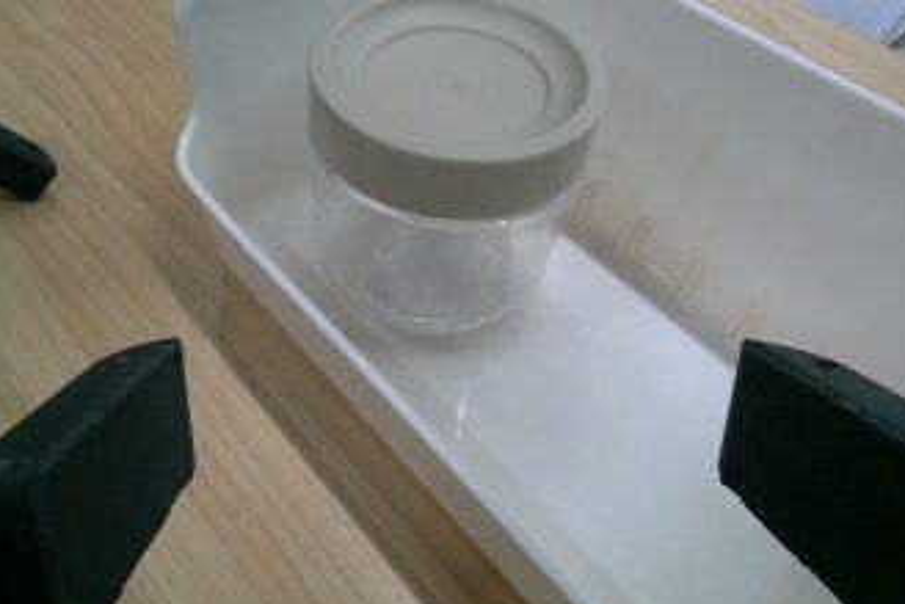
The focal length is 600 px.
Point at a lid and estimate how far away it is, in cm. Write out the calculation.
Location: (456, 89)
Endpoints: (310, 108), (600, 108)
Span in the image = 600 - 310 = 290 px
Real span ≈ 7.3 cm
Depth = focal length · real span / span in the image = 600 · 7.3 / 290 = 15.1 cm
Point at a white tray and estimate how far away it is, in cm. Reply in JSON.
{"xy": [782, 224], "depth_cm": 18.9}
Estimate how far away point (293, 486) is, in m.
0.185
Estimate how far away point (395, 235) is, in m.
0.163
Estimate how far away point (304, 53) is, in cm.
21.1
